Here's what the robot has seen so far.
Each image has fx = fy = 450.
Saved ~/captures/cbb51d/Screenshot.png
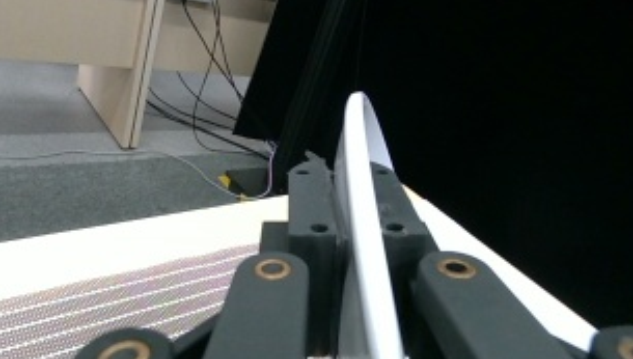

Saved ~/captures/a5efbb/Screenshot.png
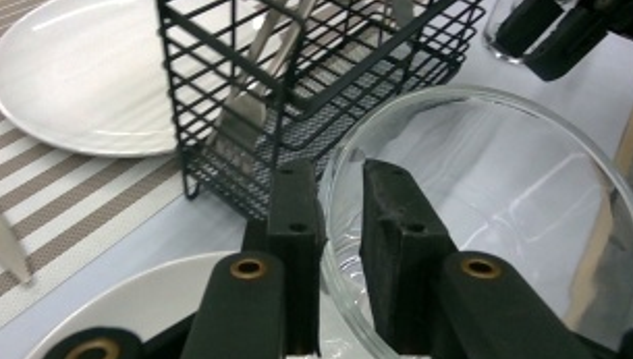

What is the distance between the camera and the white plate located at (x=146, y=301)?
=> 0.21m
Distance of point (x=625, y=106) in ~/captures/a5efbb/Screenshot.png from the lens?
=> 0.38m
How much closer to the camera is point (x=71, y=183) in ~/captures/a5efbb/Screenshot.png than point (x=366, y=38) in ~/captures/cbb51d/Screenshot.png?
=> 1.18m
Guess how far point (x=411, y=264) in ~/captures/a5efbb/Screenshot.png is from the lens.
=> 0.08m
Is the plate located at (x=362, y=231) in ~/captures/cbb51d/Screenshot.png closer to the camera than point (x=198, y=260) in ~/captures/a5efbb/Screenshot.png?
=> yes
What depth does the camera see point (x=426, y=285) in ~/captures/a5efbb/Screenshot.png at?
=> 0.08m
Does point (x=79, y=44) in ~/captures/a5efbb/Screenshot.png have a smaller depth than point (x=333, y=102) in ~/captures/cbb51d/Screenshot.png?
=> yes
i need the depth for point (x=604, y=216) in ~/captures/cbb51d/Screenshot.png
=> 1.04m
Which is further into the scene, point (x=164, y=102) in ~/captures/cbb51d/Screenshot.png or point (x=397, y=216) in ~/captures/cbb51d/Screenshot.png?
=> point (x=164, y=102) in ~/captures/cbb51d/Screenshot.png
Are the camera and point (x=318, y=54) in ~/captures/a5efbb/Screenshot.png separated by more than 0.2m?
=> yes
